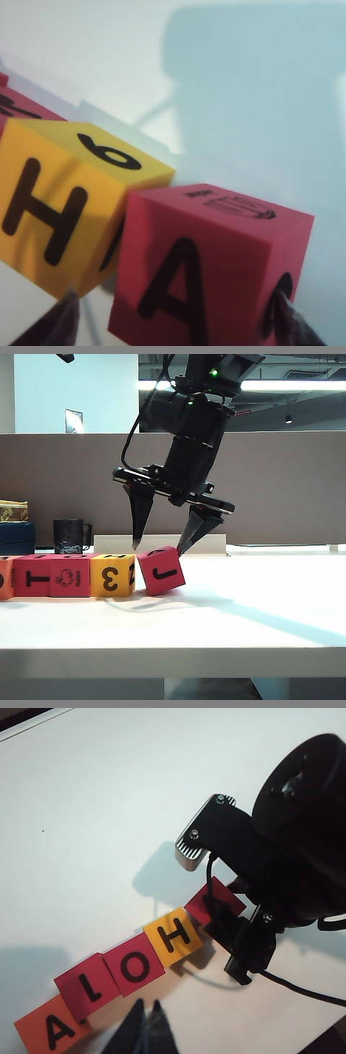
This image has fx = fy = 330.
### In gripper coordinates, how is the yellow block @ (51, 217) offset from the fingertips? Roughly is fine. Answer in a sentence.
For the tool tip to get to the yellow block @ (51, 217), move it 46 millimeters left, 8 millimeters up and 27 millimeters forward.

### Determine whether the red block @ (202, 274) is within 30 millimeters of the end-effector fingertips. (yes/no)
Yes.

